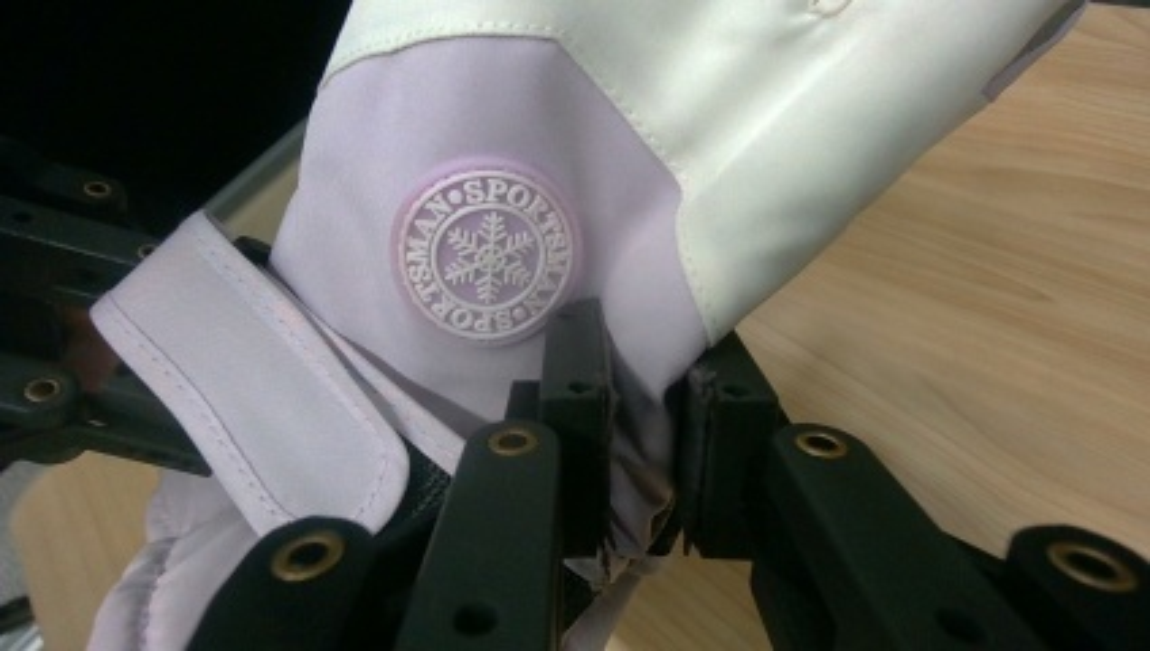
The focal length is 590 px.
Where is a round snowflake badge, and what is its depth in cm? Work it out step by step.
Location: (486, 253)
Edge pixels: (424, 191), (547, 313)
Size in the image = √((547 − 424)² + (313 − 191)²) = 173 px
Actual size ≈ 2.7 cm
Depth = focal length × actual size / size in the image = 590 × 2.7 / 173 = 9.2 cm
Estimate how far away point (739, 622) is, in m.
0.213
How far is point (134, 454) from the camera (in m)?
0.122
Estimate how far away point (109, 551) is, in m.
0.316
